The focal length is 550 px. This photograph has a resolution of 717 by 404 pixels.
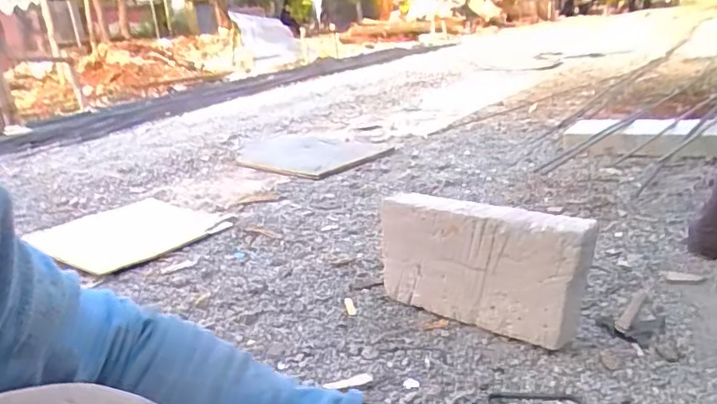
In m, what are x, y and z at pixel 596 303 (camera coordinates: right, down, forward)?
(0.407, 0.173, 0.945)

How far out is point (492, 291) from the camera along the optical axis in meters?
0.870

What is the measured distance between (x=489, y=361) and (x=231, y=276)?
61.0 cm

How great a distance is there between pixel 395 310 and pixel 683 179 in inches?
40.92

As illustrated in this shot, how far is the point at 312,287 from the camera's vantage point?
1110 mm

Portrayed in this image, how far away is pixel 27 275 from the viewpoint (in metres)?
0.259

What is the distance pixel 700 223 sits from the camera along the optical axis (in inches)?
42.84

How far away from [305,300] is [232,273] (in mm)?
241

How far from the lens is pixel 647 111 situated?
2.290 meters

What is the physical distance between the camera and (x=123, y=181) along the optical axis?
6.613 feet

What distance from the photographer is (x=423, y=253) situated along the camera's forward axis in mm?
951

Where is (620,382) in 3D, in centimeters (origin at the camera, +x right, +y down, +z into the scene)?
(36.2, 24.9, 76.4)

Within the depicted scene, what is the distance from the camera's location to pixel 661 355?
2.670 feet

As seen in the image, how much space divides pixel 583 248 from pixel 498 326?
0.665 feet

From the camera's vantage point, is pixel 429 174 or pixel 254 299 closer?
pixel 254 299

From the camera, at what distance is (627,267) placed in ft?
3.470

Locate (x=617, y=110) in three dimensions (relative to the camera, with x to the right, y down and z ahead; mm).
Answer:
(1223, -432, 2612)

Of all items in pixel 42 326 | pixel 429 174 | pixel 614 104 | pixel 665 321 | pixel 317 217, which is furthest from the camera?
pixel 614 104

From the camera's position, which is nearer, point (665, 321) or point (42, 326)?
point (42, 326)

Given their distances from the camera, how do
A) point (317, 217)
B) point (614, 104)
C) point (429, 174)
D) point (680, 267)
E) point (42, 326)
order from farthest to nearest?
point (614, 104) > point (429, 174) > point (317, 217) > point (680, 267) > point (42, 326)

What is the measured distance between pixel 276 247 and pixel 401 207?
0.465 meters

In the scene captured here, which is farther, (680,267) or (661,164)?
(661,164)

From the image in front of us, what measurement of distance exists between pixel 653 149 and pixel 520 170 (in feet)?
1.307
